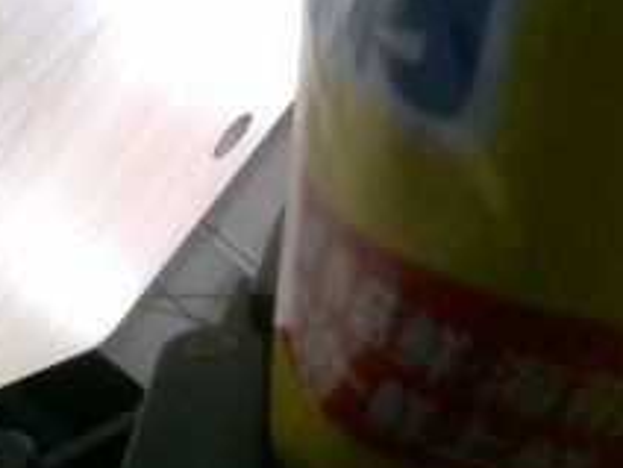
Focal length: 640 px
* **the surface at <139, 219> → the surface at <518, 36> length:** 42cm
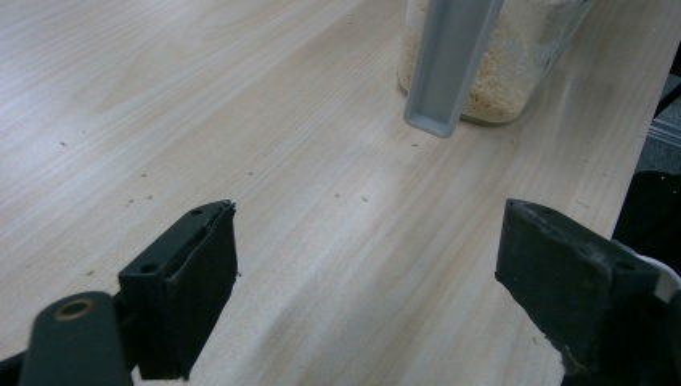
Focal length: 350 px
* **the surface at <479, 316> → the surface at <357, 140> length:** 10cm
